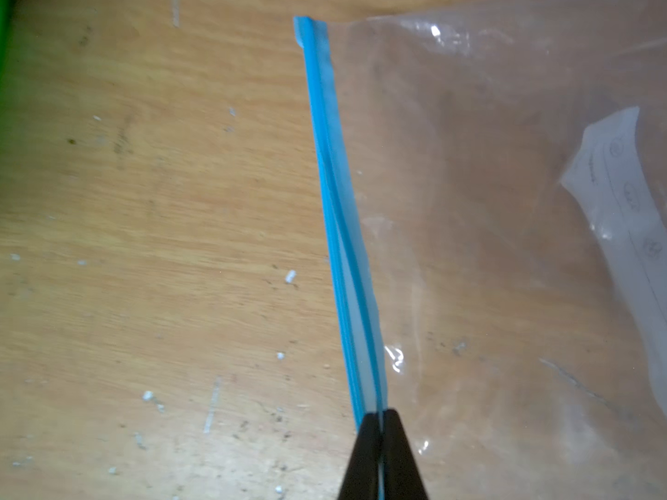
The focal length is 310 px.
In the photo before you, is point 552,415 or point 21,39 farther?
point 21,39

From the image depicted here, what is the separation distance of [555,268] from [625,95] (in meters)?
0.101

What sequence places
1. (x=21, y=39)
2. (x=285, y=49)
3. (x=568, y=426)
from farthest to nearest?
(x=21, y=39), (x=285, y=49), (x=568, y=426)

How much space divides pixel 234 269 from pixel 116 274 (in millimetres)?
79

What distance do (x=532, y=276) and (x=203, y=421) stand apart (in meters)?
0.211

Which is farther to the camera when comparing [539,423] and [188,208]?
[188,208]

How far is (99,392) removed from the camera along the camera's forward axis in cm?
21.4

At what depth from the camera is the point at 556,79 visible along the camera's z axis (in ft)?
0.547

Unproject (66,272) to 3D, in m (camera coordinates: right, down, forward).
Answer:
(-0.170, 0.014, 0.225)

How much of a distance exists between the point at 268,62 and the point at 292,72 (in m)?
0.017

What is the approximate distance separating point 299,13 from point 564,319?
0.785ft

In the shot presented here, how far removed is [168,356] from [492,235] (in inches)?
8.23

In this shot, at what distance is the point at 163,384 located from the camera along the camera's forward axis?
206 mm

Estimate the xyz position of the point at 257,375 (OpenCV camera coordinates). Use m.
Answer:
(-0.044, 0.071, 0.195)

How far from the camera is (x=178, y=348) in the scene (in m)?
0.206

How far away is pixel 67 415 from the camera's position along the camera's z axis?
0.217 meters

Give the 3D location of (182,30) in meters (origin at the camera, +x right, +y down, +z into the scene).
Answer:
(-0.098, -0.137, 0.222)

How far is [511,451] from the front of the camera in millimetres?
160

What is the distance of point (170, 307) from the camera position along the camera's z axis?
8.24 inches

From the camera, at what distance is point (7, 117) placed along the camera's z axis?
0.792ft

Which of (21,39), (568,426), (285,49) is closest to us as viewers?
(568,426)

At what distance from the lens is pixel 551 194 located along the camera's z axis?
0.162m
